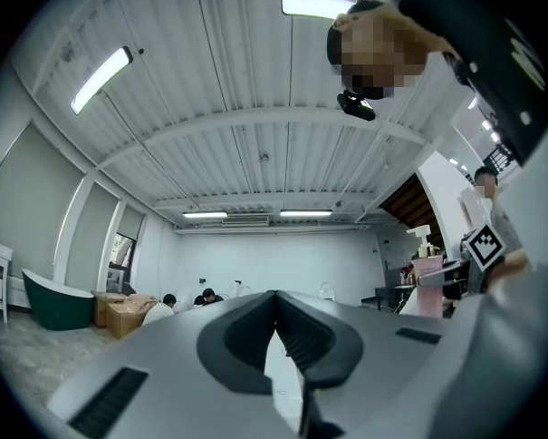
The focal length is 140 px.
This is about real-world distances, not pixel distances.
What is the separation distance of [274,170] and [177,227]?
3.782 metres

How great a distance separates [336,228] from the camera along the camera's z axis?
3.711 meters

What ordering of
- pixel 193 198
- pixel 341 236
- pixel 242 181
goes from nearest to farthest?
pixel 242 181 → pixel 193 198 → pixel 341 236

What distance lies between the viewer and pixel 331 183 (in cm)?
258.0

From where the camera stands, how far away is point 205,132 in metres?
1.523

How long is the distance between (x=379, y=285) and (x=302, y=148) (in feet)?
14.706

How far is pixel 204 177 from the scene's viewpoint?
2321mm

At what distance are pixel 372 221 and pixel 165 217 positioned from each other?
5955 mm

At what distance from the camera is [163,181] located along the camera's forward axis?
230.4 centimetres

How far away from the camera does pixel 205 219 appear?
382.7cm

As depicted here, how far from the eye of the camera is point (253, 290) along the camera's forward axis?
11.390 ft

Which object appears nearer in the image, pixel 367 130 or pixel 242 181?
pixel 367 130

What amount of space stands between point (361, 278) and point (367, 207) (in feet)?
7.064

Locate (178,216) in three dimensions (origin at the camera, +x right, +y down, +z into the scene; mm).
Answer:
(-2839, -110, 3605)

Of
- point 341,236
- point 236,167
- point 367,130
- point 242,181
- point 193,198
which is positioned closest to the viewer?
point 367,130

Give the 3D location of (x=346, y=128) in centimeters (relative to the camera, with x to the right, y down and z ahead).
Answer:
(95.4, -120.9, 150.4)

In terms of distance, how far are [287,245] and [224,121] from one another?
339.9cm

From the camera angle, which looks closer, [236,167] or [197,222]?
[236,167]

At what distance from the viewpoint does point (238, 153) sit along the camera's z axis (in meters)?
1.904

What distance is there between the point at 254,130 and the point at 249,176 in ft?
3.000

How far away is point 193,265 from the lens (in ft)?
12.261

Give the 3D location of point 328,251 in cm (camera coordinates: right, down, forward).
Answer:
(162.2, 95.6, 386.0)

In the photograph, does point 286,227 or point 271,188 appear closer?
point 271,188
